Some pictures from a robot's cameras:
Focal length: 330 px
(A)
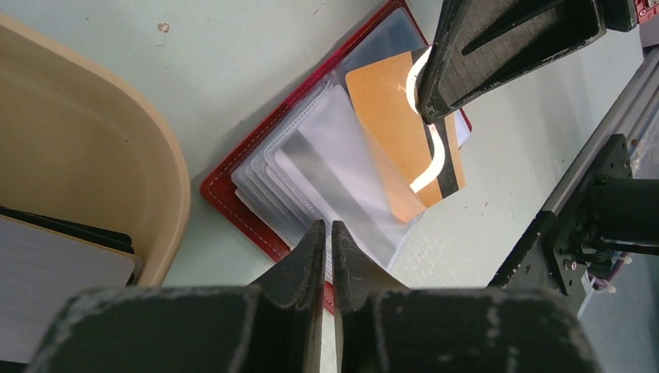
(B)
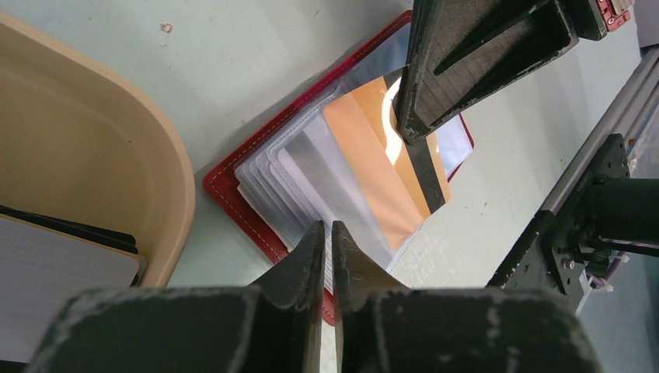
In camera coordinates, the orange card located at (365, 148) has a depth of 165 millimeters.
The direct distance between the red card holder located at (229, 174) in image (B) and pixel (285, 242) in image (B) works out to 39 millimeters.
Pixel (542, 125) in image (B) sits 301 millimeters from the camera.
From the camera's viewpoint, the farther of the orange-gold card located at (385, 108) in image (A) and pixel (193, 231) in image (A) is the orange-gold card located at (385, 108) in image (A).
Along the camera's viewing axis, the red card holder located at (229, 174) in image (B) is 143 millimeters out.
